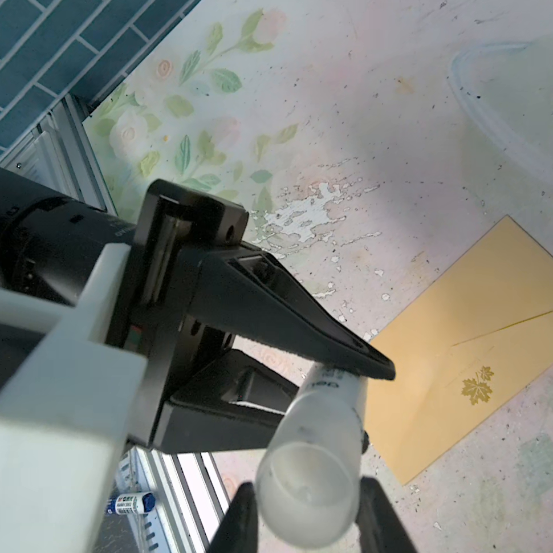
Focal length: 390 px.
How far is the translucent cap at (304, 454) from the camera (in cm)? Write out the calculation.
True size ≈ 2.3 cm
Endpoints: (265, 451), (361, 460)
Apparent size = √((361 - 265)² + (460 - 451)²) = 96 px
Distance = focal length × true size / apparent size = 390 × 2.3 / 96 = 9.3 cm
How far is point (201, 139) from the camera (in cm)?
48.6
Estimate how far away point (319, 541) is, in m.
0.084
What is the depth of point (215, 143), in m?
0.477
